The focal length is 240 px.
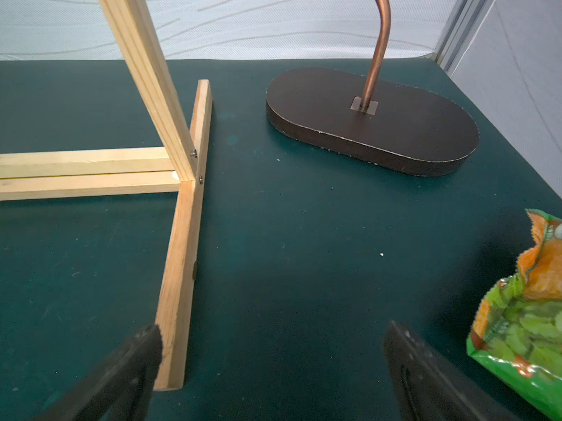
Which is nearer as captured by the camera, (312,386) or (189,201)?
(312,386)

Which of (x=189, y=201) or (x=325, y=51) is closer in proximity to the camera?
(x=189, y=201)

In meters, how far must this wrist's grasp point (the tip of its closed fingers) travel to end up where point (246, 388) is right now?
0.061

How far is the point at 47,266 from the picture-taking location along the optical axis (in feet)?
0.534

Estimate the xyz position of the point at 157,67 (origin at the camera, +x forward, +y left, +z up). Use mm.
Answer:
(131, 72, 77)

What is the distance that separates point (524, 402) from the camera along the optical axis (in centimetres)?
14.2

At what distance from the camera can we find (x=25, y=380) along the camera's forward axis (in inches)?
4.99

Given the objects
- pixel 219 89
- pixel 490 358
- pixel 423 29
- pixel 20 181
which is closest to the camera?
pixel 490 358

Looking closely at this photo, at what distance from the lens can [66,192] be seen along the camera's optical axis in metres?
0.194

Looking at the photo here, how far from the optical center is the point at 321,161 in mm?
242

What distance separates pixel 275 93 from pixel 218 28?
0.561 feet

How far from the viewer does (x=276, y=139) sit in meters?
0.257

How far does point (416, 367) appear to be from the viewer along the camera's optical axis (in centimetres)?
7.3

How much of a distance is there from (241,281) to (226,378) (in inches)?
2.11

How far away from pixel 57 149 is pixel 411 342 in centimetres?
32.7

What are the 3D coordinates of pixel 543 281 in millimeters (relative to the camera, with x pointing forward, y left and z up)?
(143, -147, -37)

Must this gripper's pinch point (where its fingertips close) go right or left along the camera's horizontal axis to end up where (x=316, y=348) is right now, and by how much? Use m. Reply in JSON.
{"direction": "right", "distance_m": 0.027}

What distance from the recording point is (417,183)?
0.766 ft

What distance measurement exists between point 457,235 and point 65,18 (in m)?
0.551

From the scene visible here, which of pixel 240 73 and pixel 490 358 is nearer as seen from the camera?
pixel 490 358

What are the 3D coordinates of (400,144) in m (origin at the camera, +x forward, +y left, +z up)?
(0.238, -0.116, 0.061)

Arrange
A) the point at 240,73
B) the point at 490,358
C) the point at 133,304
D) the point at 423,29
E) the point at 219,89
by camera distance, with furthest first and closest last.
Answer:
the point at 423,29
the point at 240,73
the point at 219,89
the point at 133,304
the point at 490,358

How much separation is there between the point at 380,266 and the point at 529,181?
0.192 meters

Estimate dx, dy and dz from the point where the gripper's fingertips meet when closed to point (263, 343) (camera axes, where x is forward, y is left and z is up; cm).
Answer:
(5.1, 0.6, -2.8)

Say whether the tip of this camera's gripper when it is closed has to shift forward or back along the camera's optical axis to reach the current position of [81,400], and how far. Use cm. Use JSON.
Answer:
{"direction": "back", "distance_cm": 3.6}

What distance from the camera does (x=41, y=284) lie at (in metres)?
0.155
